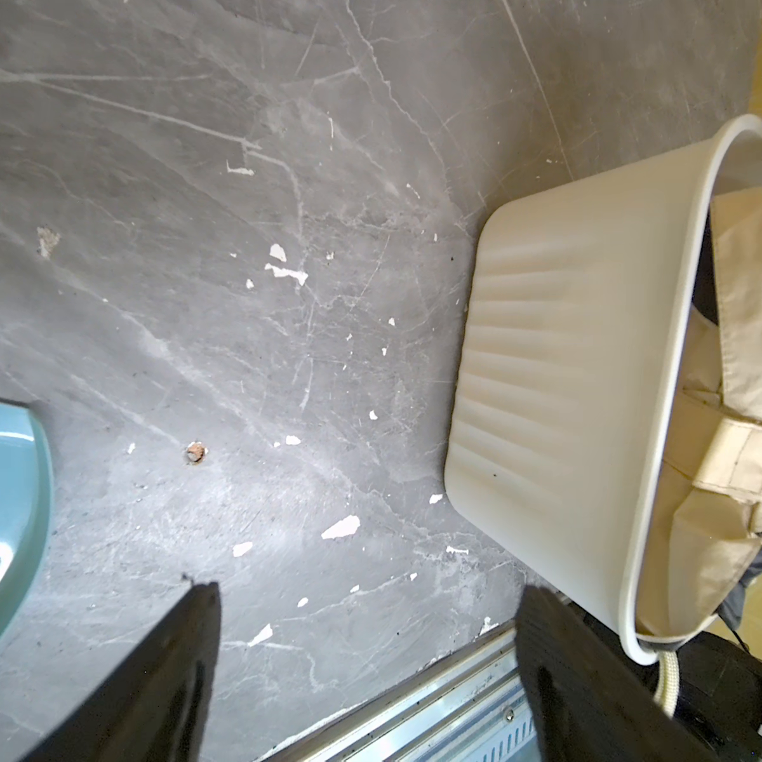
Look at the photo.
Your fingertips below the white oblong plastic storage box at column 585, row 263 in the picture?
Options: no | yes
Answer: yes
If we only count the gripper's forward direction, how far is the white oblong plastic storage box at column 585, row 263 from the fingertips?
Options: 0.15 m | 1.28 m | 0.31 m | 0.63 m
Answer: 0.15 m
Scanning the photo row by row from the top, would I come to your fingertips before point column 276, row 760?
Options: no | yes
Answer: yes
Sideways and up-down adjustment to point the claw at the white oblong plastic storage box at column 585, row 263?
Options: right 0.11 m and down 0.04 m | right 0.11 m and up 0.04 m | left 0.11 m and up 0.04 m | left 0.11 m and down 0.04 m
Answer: right 0.11 m and up 0.04 m
